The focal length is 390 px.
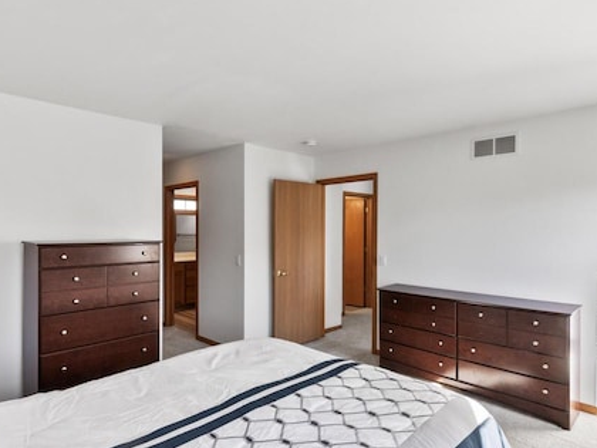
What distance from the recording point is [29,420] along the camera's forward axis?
1.58 m

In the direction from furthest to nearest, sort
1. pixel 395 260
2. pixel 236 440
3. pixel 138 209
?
pixel 395 260, pixel 138 209, pixel 236 440

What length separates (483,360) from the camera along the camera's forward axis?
3407mm

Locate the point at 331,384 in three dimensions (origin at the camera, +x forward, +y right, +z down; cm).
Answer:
(201, 16, 82)

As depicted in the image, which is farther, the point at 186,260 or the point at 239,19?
the point at 186,260

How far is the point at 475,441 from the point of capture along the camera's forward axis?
1688 millimetres

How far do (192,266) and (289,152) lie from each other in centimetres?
310

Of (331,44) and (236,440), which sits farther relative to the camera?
(331,44)

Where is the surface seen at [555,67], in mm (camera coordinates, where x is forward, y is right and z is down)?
(2546, 1584, -972)

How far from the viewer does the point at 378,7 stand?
184cm

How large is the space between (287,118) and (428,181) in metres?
1.70

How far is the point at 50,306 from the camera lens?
8.72 feet

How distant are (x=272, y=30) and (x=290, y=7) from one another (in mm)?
222

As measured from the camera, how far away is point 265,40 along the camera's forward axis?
2.11 m

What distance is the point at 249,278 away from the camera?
180 inches

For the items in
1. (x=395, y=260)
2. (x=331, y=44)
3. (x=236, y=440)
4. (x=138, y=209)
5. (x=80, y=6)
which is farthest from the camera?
(x=395, y=260)

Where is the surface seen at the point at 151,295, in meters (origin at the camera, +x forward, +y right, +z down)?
(3.21, -1.24, 0.60)

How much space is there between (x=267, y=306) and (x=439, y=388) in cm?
297

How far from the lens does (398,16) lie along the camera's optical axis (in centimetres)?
191

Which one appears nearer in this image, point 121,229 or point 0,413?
point 0,413

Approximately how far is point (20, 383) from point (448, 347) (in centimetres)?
357

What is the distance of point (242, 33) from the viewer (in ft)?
6.68

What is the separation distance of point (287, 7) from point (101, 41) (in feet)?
3.51
